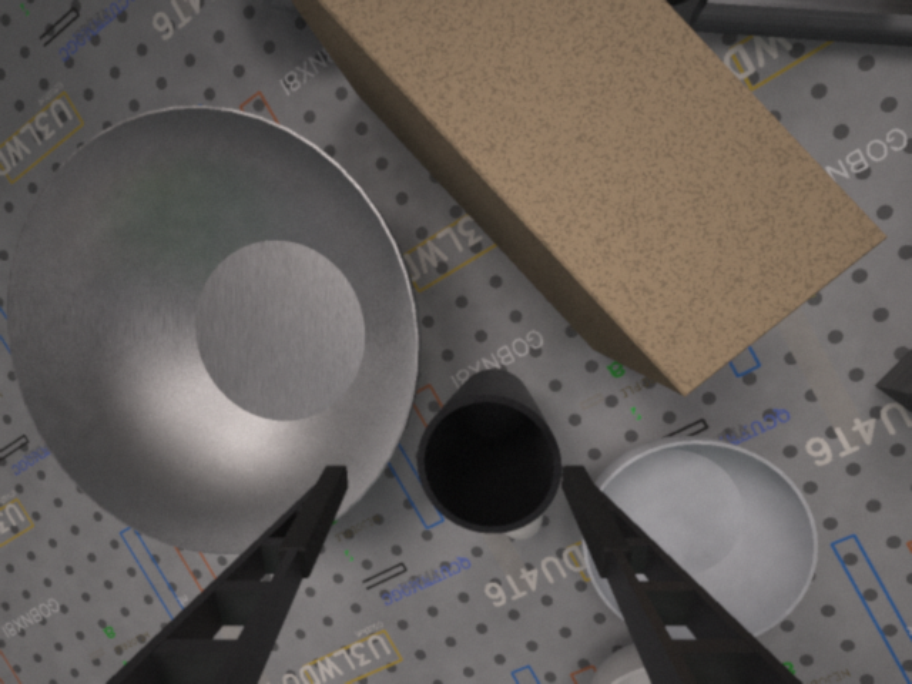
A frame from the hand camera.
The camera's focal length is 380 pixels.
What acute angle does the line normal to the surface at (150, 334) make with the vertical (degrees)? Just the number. 38
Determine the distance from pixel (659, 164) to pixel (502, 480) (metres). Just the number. 0.142
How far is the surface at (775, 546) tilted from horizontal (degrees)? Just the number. 61
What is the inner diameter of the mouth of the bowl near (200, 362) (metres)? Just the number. 0.209
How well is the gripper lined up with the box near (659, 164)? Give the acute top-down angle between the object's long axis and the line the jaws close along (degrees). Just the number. 47
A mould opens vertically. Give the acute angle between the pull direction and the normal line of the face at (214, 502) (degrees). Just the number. 60
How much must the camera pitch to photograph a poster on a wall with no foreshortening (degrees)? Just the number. 81
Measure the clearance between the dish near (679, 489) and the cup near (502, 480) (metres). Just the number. 0.040
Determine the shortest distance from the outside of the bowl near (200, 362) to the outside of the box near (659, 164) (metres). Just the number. 0.031
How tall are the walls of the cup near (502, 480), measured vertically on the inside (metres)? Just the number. 0.085
